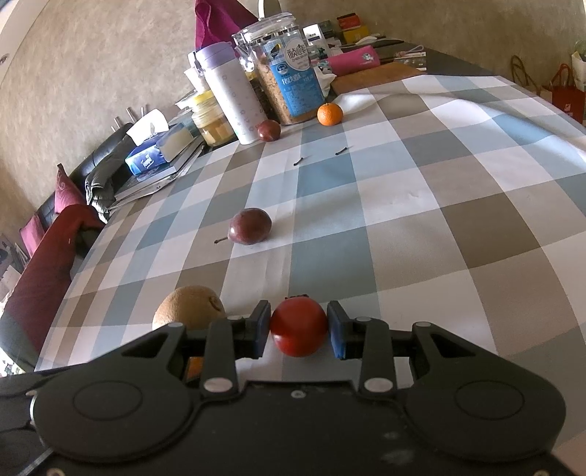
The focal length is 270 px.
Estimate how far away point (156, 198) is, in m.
0.472
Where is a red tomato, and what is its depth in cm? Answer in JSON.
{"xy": [297, 321], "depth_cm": 12.9}
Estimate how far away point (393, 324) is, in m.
0.155
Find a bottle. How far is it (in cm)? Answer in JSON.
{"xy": [229, 83], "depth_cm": 38.5}
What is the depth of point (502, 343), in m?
0.116
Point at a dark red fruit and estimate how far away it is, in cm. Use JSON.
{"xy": [251, 225], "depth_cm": 23.9}
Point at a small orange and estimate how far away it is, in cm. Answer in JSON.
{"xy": [330, 114], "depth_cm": 37.4}
